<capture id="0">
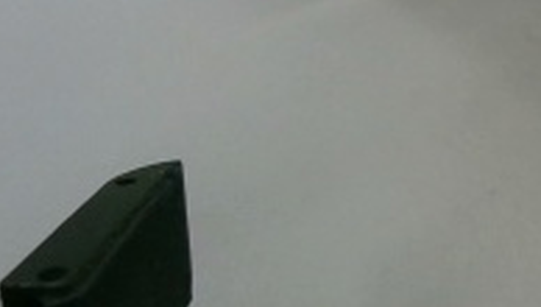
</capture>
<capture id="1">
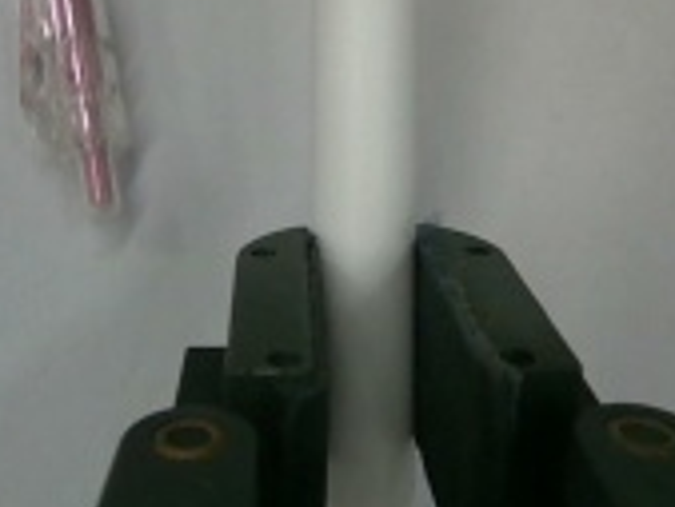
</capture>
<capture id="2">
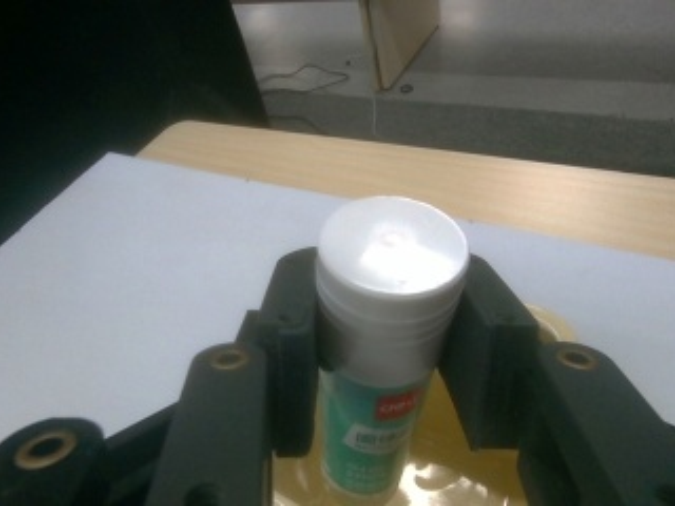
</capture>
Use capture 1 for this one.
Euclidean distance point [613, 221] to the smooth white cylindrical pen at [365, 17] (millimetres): 72
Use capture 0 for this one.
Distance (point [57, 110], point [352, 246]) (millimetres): 101
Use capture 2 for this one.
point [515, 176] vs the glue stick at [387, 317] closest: glue stick at [387, 317]
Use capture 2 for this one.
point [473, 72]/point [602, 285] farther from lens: point [473, 72]
